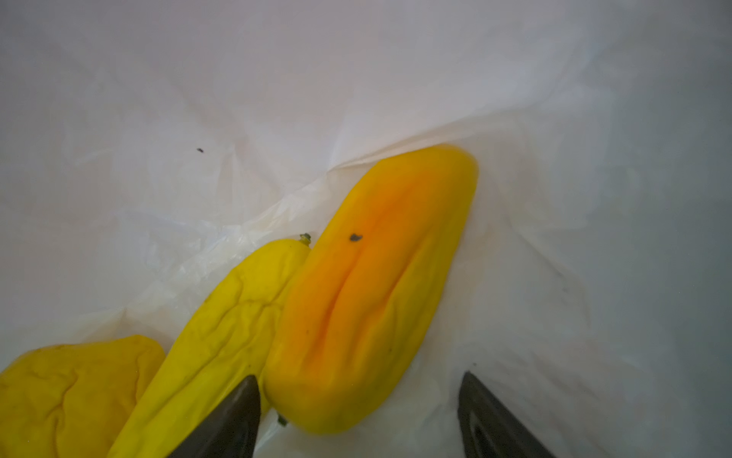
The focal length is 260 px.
how far is the hand from the long yellow fruit at (367, 287) at the finger tips
(A) 0.034m
(B) 0.023m
Answer:
A
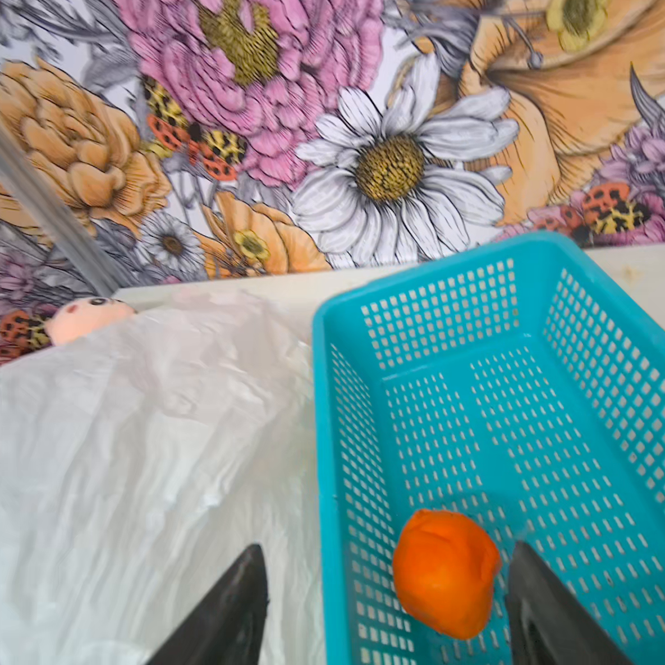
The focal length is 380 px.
how far is the hand from the orange fruit at (447, 560) at the finger tips
(A) 0.041m
(B) 0.082m
(C) 0.337m
(D) 0.167m
Answer:
D
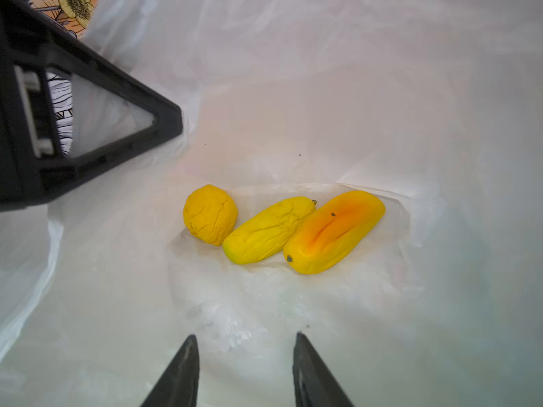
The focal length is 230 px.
how far is the hand from the yellow oblong fruit at (328, 235) at the finger tips
(A) 0.332m
(B) 0.231m
(C) 0.476m
(D) 0.161m
Answer:
D
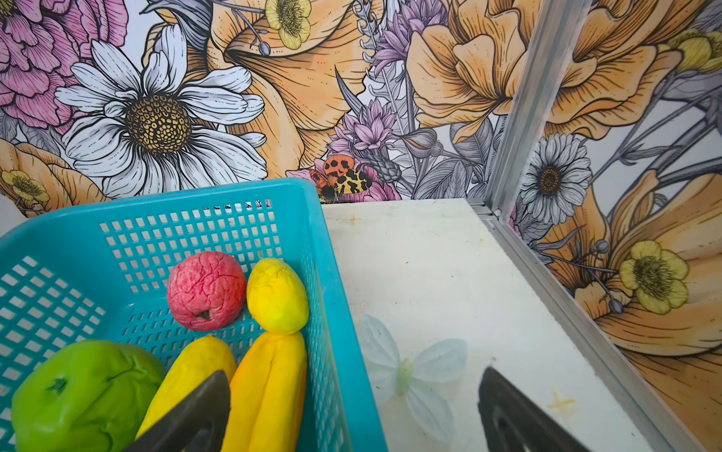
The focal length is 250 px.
how far is the hand from the pink-red bumpy ball at (207, 281) at the finger tips
(A) 1.898m
(B) 0.181m
(C) 0.868m
(D) 0.397m
Answer:
B
